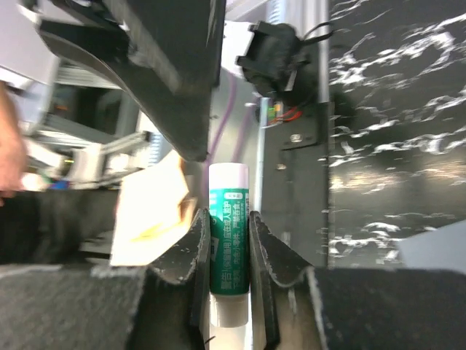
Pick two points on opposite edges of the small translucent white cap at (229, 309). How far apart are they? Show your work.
Physical size: about 1.4 cm
Endpoints: (229, 296), (229, 327)
Apparent size = 327 - 296 = 31 px
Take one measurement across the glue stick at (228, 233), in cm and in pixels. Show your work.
Physical size: about 7.1 cm
Endpoints: (228, 162), (229, 327)
Apparent size = sqrt((229 - 228)^2 + (327 - 162)^2) = 165 px
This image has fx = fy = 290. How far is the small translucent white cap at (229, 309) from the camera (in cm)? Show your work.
Distance from the camera = focal length * physical size / apparent size = 290 * 1.4 / 31 = 13.1 cm
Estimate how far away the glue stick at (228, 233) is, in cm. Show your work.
Distance from the camera = focal length * physical size / apparent size = 290 * 7.1 / 165 = 12.5 cm
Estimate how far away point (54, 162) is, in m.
0.879
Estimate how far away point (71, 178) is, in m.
0.893
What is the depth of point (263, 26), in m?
0.376
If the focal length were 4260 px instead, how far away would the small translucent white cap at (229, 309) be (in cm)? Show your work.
Distance from the camera = focal length * physical size / apparent size = 4260 * 1.4 / 31 = 192.4 cm
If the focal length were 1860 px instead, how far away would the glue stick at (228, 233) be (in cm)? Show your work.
Distance from the camera = focal length * physical size / apparent size = 1860 * 7.1 / 165 = 80.0 cm
